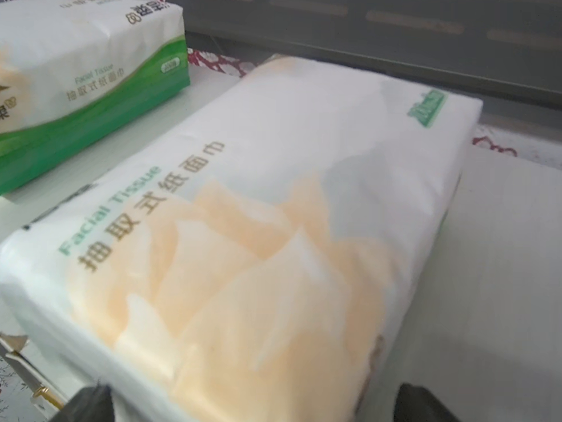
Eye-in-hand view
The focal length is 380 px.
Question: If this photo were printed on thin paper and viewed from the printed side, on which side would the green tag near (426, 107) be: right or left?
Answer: right

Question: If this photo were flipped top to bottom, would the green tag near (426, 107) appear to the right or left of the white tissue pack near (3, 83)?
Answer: right

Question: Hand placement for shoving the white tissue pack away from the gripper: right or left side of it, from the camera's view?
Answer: right

